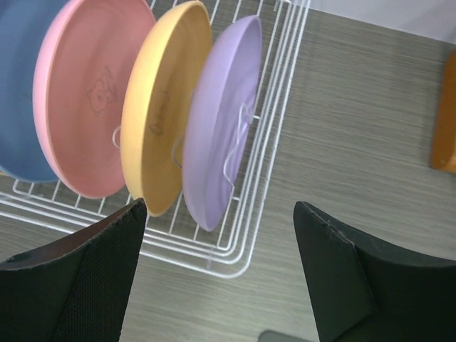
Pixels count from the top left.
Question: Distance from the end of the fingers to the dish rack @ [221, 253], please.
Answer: About 22 cm.

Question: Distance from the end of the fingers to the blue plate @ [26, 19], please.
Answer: About 22 cm.

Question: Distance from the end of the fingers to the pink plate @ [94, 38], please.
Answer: About 19 cm.

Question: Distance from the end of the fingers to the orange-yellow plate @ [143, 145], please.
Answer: About 8 cm.

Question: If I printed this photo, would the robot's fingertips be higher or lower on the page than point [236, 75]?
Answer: Lower.

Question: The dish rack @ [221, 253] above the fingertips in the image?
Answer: No.

